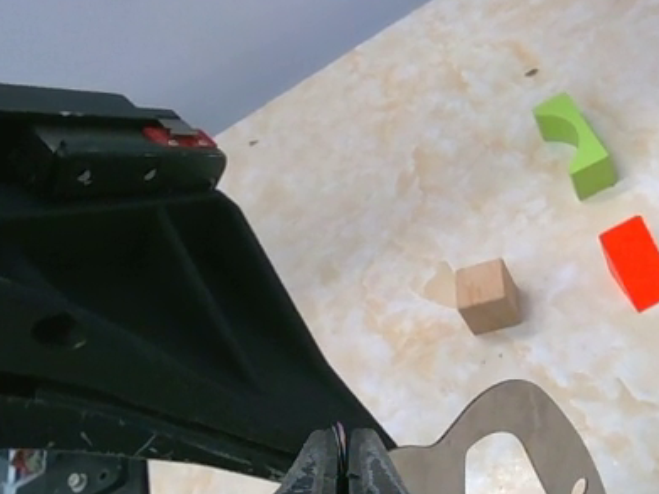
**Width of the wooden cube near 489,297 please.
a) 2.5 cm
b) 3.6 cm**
b

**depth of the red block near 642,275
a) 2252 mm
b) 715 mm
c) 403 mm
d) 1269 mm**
c

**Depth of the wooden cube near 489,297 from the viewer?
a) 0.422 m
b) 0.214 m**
a

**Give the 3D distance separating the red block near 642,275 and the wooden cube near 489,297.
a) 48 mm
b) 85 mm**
b

